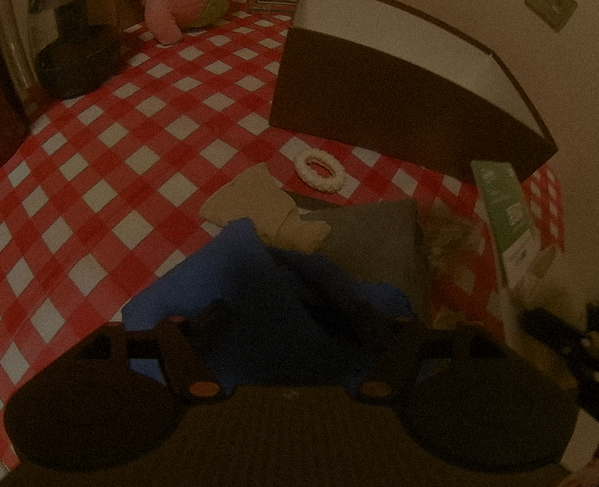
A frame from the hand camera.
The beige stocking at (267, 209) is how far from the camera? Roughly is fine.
8 inches

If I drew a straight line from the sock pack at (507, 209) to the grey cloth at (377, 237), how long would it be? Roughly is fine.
4 inches

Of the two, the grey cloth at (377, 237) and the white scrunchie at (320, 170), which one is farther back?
the white scrunchie

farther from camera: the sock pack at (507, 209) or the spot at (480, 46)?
the spot at (480, 46)

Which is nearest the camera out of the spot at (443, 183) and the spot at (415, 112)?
the spot at (415, 112)

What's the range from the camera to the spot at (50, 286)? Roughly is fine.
7 inches

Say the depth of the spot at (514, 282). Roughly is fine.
5 inches

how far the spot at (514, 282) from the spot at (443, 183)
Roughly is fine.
9 inches

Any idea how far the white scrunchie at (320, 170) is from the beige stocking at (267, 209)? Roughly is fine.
4 inches

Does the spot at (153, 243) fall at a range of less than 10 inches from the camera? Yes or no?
yes

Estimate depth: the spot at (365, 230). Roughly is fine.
9 inches

